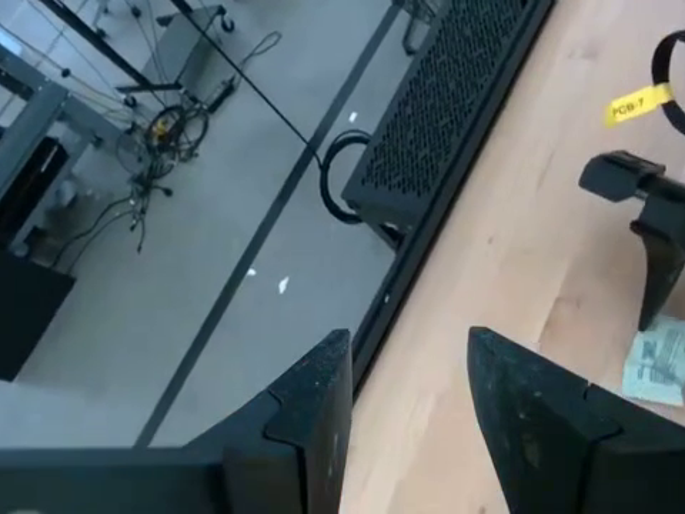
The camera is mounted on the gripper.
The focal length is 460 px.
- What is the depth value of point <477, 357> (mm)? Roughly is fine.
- 97 mm
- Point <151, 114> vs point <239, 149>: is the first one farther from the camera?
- yes
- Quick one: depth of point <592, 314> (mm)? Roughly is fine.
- 318 mm
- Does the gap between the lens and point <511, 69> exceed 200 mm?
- yes
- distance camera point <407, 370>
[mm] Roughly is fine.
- 371 mm
